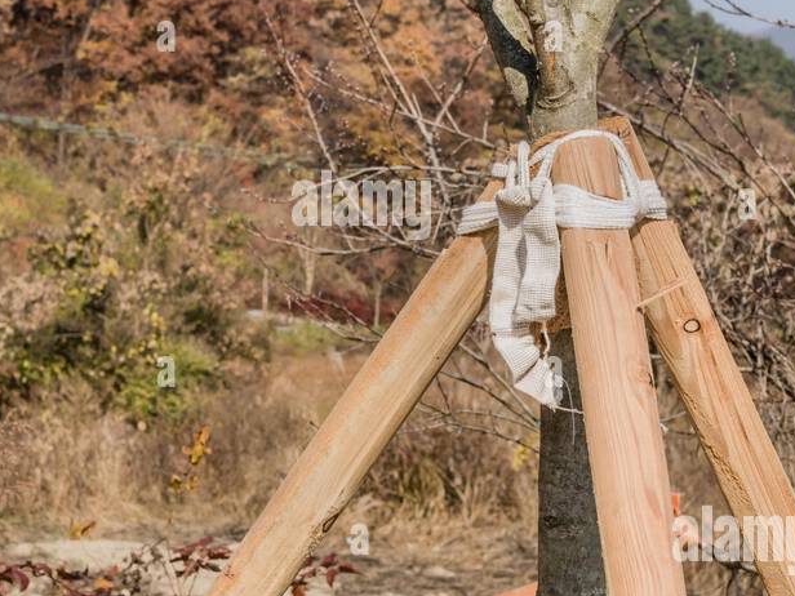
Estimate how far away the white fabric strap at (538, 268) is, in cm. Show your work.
Opposite edges: (615, 135), (494, 349)
Actual size ≈ 33.4 cm
Size in the image = sqrt((615 - 494)^2 + (349 - 135)^2) = 246 px
Focal length ≈ 1520 px
Depth = focal length * actual size / size in the image = 1520 * 33.4 / 246 = 206.4 cm
